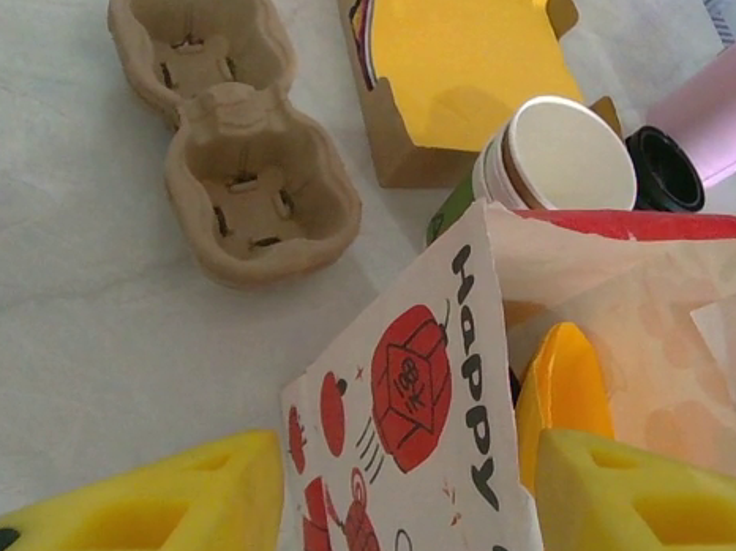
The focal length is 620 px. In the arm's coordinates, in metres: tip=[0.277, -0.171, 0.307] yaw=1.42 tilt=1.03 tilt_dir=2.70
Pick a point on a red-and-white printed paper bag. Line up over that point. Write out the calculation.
Red-and-white printed paper bag: pixel (413, 371)
Spot straight below the gripper: (167, 544)
Error right in the picture ≈ 0.047 m
Error up in the picture ≈ 0.045 m
Picture right, in the arm's axes = (cos(yaw), sin(yaw)) = (cos(1.42), sin(1.42)) = (0.150, 0.989)
Picture up, in the arm's axes = (-sin(yaw), cos(yaw)) = (-0.989, 0.150)
Move = error right · picture right + error up · picture up = 0.047 · (0.150, 0.989) + 0.045 · (-0.989, 0.150) = (-0.037, 0.053) m
Target = tip + move = (0.277, -0.171) + (-0.037, 0.053) = (0.240, -0.118) m
Distance to move = √((-0.037)² + 0.053²) = 0.065 m
Lined up before the move (within 0.02 m)? 0.065 ≥ 0.02, so no
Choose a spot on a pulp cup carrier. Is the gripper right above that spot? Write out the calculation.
Pulp cup carrier: pixel (231, 125)
Spot straight below the gripper: (167, 544)
Error right in the picture ≈ -0.009 m (measured parallel to the ground, though from here the point appears right of the landing spot)
Error up in the picture ≈ 0.220 m
Picture right, in the arm's axes = (cos(yaw), sin(yaw)) = (cos(1.42), sin(1.42)) = (0.150, 0.989)
Picture up, in the arm's axes = (-sin(yaw), cos(yaw)) = (-0.989, 0.150)
Move = error right · picture right + error up · picture up = -0.009 · (0.150, 0.989) + 0.220 · (-0.989, 0.150) = (-0.219, 0.024) m
Target = tip + move = (0.277, -0.171) + (-0.219, 0.024) = (0.058, -0.147) m
Distance to move = √((-0.219)² + 0.024²) = 0.220 m
Lined up (within 0.02 m)? 0.220 ≥ 0.02, so no
